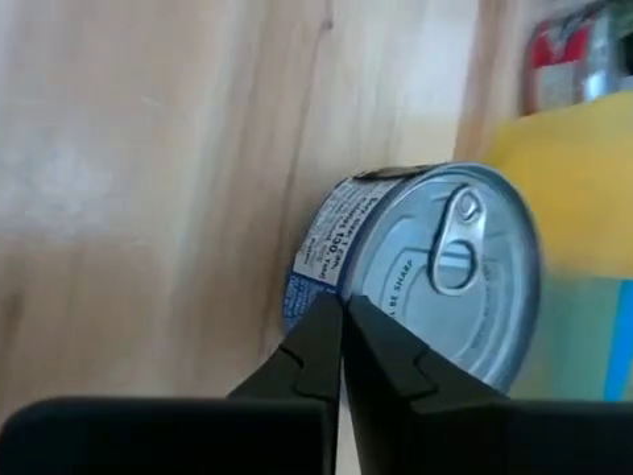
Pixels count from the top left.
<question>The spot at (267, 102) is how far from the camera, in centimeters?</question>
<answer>~12.3 cm</answer>
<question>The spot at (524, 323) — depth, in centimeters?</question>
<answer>~14.7 cm</answer>
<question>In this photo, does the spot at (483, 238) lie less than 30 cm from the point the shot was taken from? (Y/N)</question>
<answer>Y</answer>
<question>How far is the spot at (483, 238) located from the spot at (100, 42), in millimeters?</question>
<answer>~118 mm</answer>
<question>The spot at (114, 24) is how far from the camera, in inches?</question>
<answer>~3.6 in</answer>
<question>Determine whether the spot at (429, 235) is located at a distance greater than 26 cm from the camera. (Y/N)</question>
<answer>N</answer>
